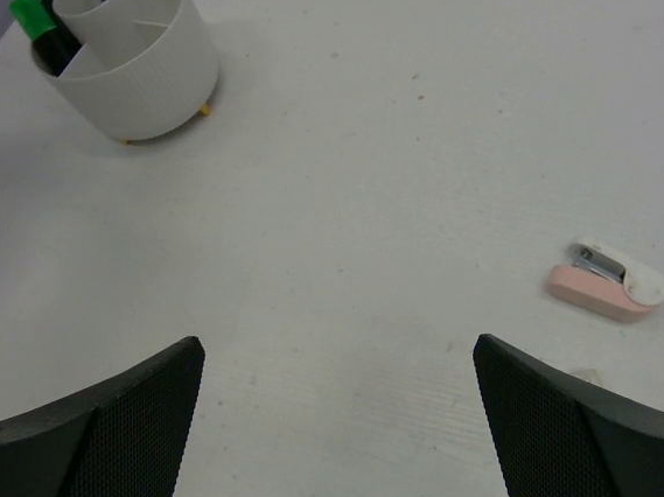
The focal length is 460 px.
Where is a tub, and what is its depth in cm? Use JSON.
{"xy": [135, 67], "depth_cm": 37.1}
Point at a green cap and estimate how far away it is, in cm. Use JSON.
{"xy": [34, 16], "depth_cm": 39.2}
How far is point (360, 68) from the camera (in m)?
0.45
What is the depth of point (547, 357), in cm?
30.3
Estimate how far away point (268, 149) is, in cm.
42.6
